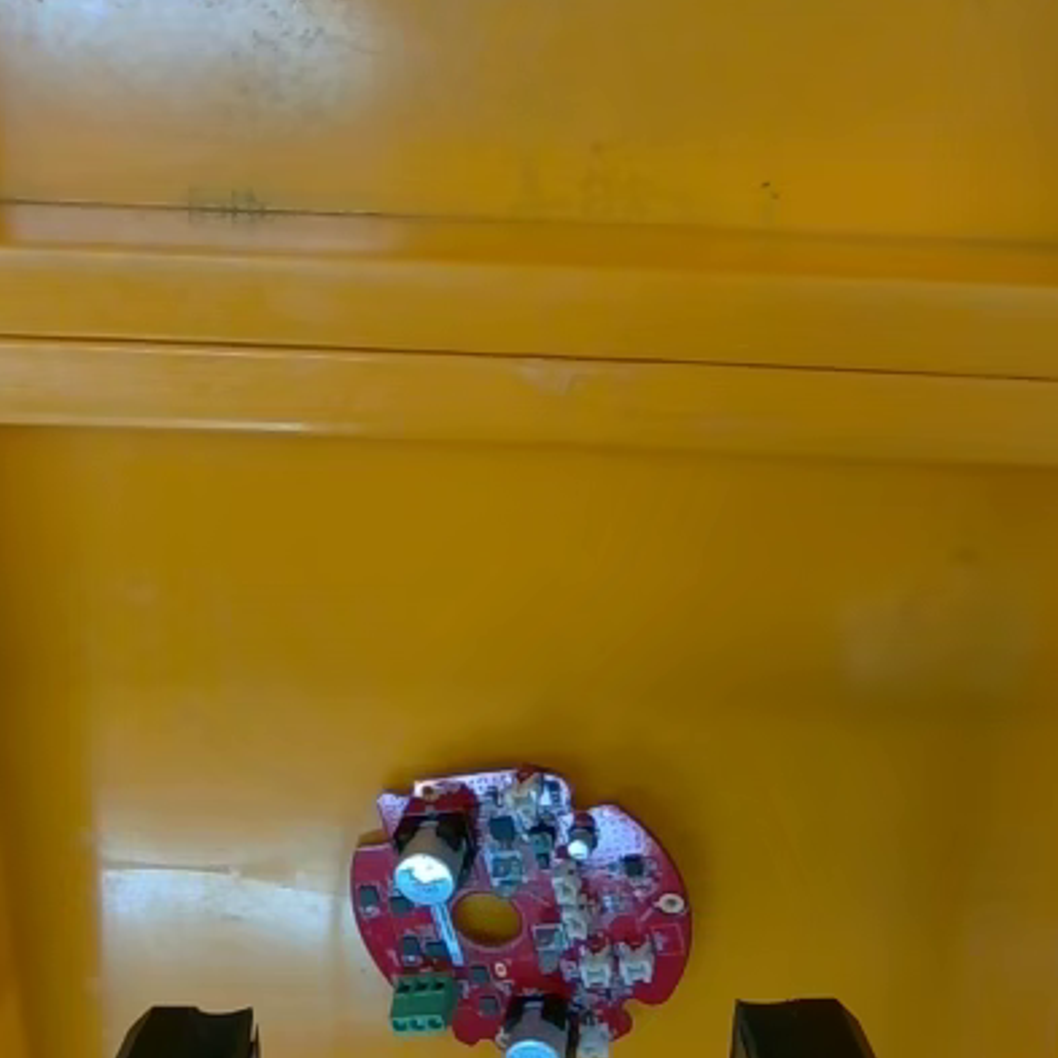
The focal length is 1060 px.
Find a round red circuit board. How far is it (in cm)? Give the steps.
Location: (518, 922)
Endpoints: (386, 795), (632, 1000)
Size in pixels = sqrt((632 - 386)**2 + (1000 - 795)**2) = 320 px
Actual size ~ 8.8 cm
Depth = focal length * actual size / size in pixels = 1060 * 8.8 / 320 = 29.1 cm
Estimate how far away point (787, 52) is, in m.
0.22
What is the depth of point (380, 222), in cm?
23.4
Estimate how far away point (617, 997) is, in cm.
28.6
